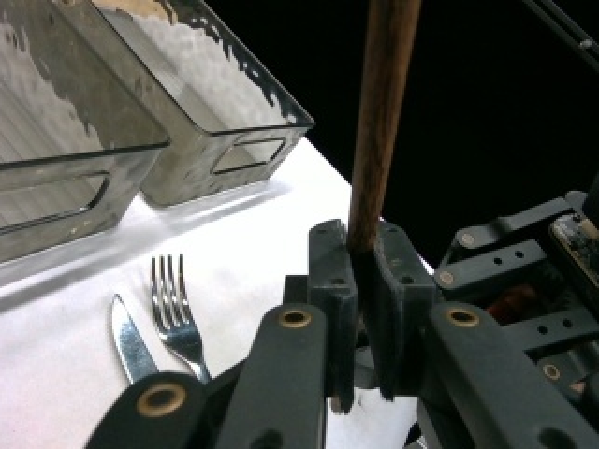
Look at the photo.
Say the depth of the spot at pixel (496, 221).
[A] 16.6 centimetres
[B] 10.1 centimetres
A
Ranking the spot at pixel (233, 348) and the spot at pixel (32, 268) by distance from the camera, which comes out farther?
[A] the spot at pixel (233, 348)
[B] the spot at pixel (32, 268)
A
Guess how far the spot at pixel (244, 81) is from the lens.
[A] 28.8 centimetres
[B] 40.7 centimetres
B
How far is it from the spot at pixel (233, 348) over to the spot at pixel (244, 81)?
[A] 17.7 centimetres
[B] 11.8 centimetres
[C] 26.6 centimetres
C
Identify whichever of the spot at pixel (10, 101) and the spot at pixel (482, 386) lies farther from the camera.
[A] the spot at pixel (10, 101)
[B] the spot at pixel (482, 386)
A
Is the gap between the camera and the spot at pixel (105, 246) smaller than 50 centimetres?
[A] Yes
[B] No
A
How far is the spot at pixel (482, 386) located from the spot at pixel (105, 246)?
[A] 24.6 centimetres
[B] 13.8 centimetres
A
